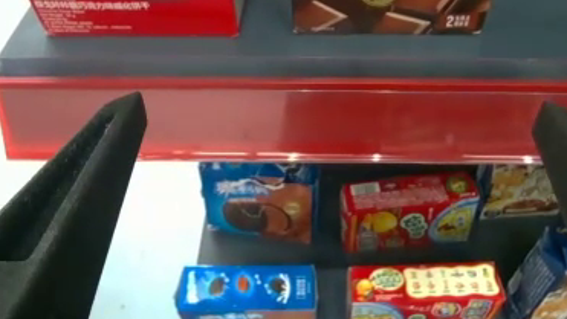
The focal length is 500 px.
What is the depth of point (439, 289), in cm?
48.5
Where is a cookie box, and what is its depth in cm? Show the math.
Location: (440, 298)
Edges: (350, 302), (503, 297)
Size in the image = sqrt((503 - 350)^2 + (302 - 297)^2) = 153 px
Physical size ≈ 14.8 cm
Depth = focal length * physical size / size in the image = 500 * 14.8 / 153 = 48.4 cm
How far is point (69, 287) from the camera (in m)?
0.087
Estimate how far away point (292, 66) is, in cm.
23.1
